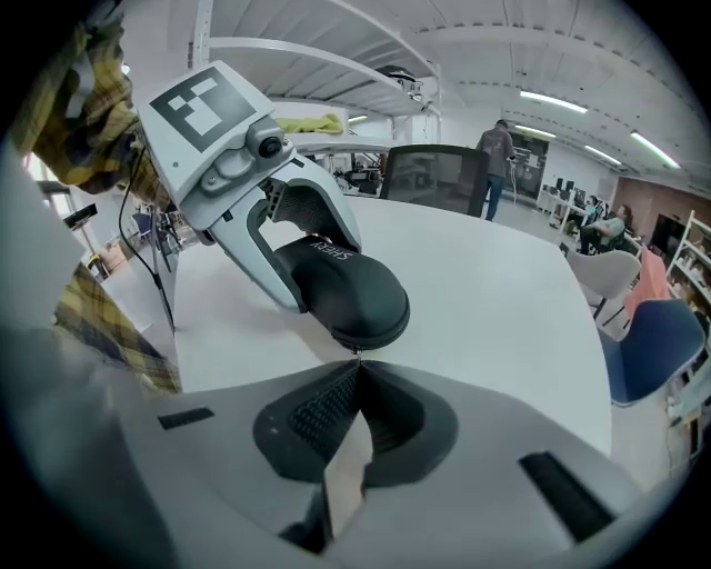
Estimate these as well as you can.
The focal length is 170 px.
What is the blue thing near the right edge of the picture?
It's a chair with a blue seat and back.
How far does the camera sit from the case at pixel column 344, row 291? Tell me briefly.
The z-distance from the camera to the case at pixel column 344, row 291 is 113 mm.
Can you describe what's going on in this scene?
Two grippers are at work over a white table, and one of them is holding a rounded black object with pale lettering on it. Behind the table is a bright, busy indoor workspace with chairs, shelves and ceiling lights. One person is standing in the background and others are seated off to the right.
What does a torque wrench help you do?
It helps you tighten a bolt or nut to a specific torque.
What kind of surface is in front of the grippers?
It's a smooth white tabletop.
